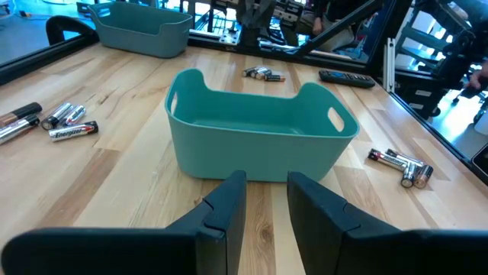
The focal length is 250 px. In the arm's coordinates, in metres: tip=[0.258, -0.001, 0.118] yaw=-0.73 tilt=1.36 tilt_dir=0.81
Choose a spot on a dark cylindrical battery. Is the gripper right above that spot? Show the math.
Dark cylindrical battery: pixel (84, 129)
Where the gripper would land: below the image
Offset right in the image ≈ -0.194 m
Offset up in the image ≈ 0.173 m
Image right, in the arm's axes = (cos(yaw), sin(yaw)) = (cos(-0.73), sin(-0.73)) = (0.745, -0.667)
Image up, in the arm's axes = (-sin(yaw), cos(yaw)) = (0.667, 0.745)
Move = offset right · image right + offset up · image up = -0.194 · (0.745, -0.667) + 0.173 · (0.667, 0.745) = (-0.029, 0.258) m
Goal = tip + move = (0.258, -0.001) + (-0.029, 0.258) = (0.229, 0.257) m
Length of the move = √((-0.029)² + 0.258²) = 0.260 m
Lined up (within 0.02 m)? 0.260 ≥ 0.02, so no
